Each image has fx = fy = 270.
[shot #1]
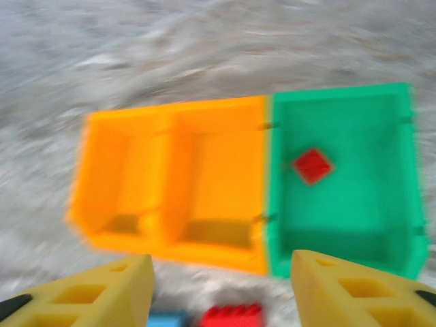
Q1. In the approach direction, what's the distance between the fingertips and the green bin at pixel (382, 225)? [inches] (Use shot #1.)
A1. 5.7 inches

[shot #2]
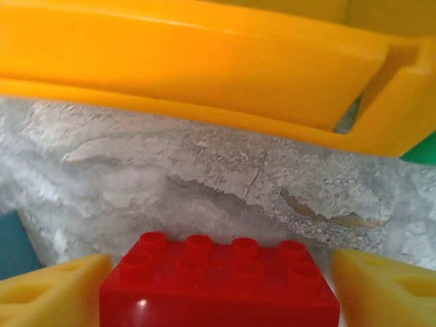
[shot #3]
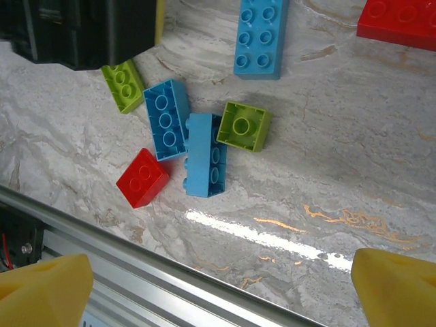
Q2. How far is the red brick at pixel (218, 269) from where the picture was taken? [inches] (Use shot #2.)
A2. 3.1 inches

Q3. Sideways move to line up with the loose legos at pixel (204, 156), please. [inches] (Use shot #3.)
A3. 0.4 inches to the left

